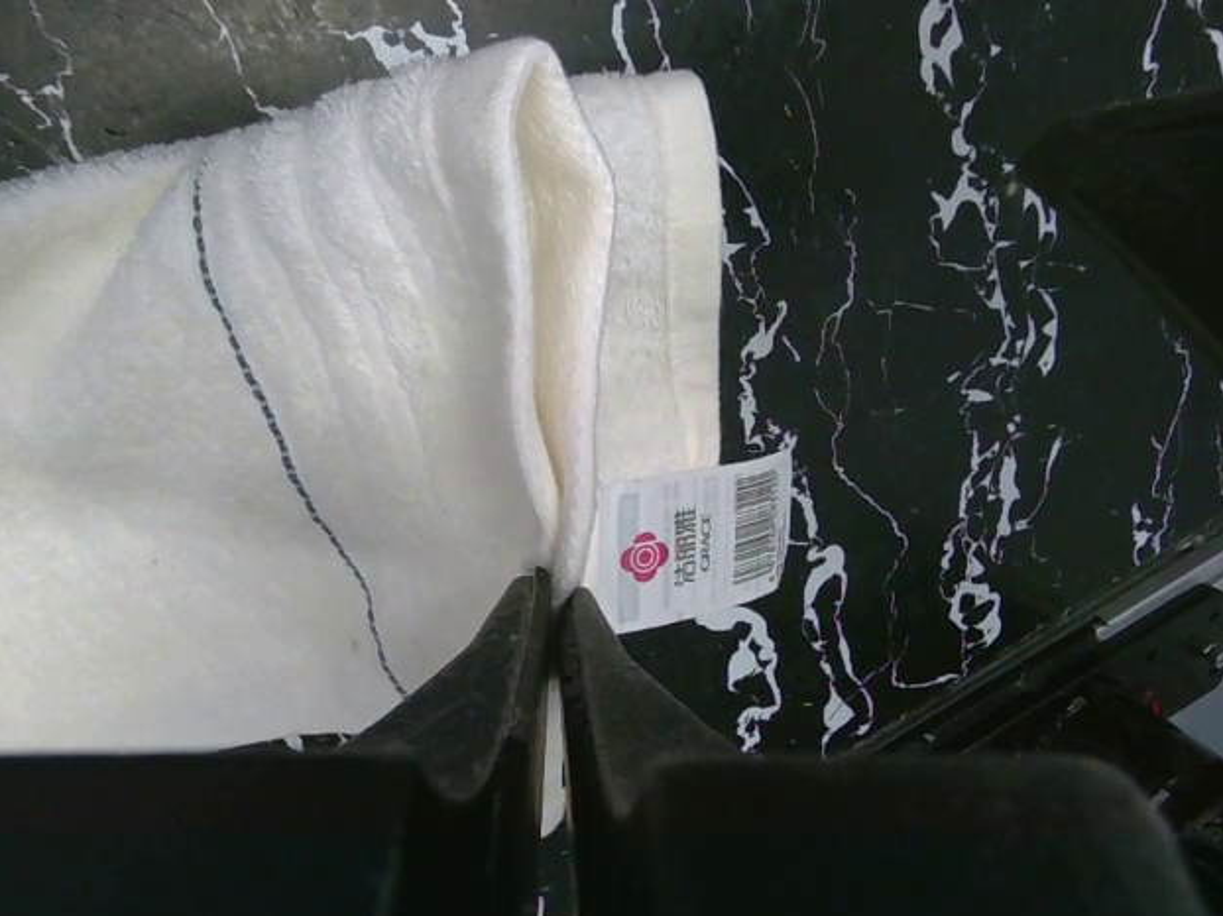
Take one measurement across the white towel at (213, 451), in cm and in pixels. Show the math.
Physical size ~ 16.3 cm
Opposite edges: (141, 152), (282, 735)
Size in pixels = sqrt((282 - 141)**2 + (735 - 152)**2) = 600 px
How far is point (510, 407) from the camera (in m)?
0.157
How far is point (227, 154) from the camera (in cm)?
18.0
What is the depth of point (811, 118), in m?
0.257
